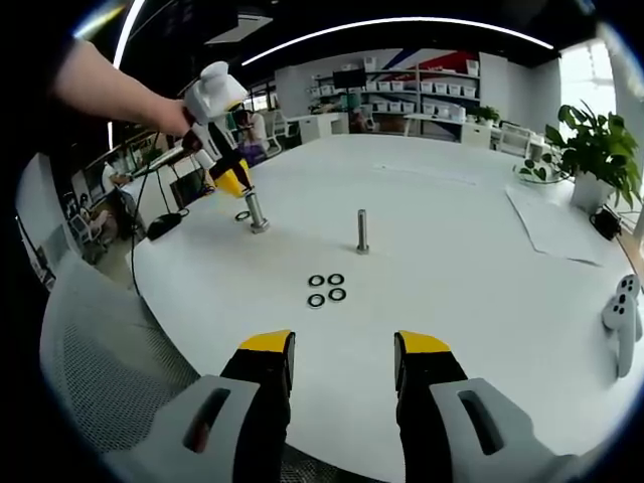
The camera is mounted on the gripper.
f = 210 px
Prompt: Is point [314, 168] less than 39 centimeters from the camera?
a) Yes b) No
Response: b)

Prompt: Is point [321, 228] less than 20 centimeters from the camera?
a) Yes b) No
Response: b)

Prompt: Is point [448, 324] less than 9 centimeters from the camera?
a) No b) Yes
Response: a)

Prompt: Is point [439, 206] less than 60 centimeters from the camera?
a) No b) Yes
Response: b)

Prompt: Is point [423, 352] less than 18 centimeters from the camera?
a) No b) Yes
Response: b)

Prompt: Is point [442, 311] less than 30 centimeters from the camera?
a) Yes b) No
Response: a)

